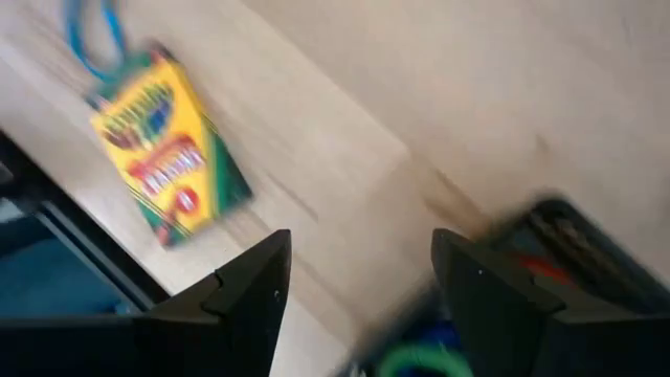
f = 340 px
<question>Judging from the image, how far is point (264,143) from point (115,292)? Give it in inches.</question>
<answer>6.4 inches</answer>
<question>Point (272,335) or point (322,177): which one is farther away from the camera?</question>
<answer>point (322,177)</answer>
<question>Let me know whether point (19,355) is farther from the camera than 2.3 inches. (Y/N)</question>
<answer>N</answer>
